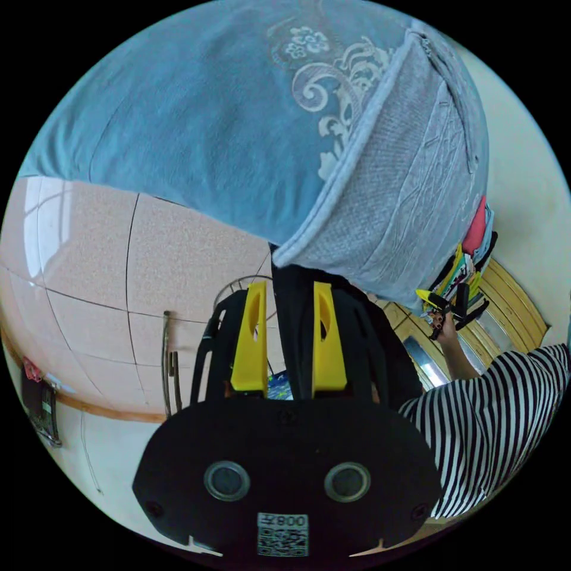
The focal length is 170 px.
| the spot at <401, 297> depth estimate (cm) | 60 |
